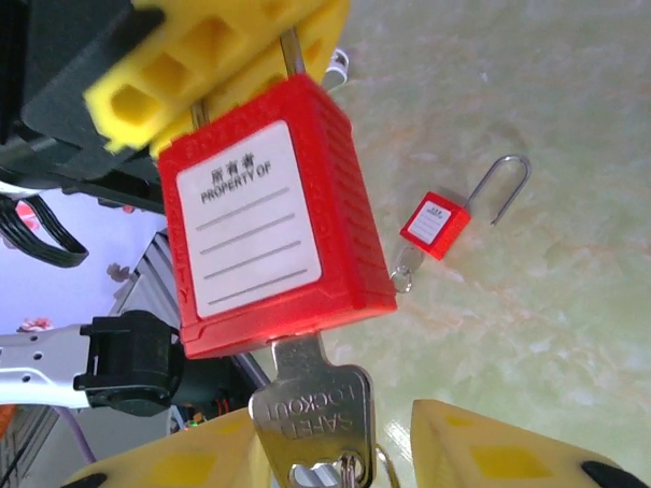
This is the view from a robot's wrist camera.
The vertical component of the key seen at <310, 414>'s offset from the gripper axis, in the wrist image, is 0.007 m up.
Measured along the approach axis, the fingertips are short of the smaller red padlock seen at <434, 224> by 0.251 m.
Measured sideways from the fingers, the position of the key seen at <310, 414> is 0.007 m to the left.
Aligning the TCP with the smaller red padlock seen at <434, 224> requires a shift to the right.
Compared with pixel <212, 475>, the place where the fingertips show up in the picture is higher.
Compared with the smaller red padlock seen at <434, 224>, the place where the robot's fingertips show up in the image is lower.
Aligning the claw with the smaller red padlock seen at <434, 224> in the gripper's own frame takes 0.079 m to the right and 0.045 m down.
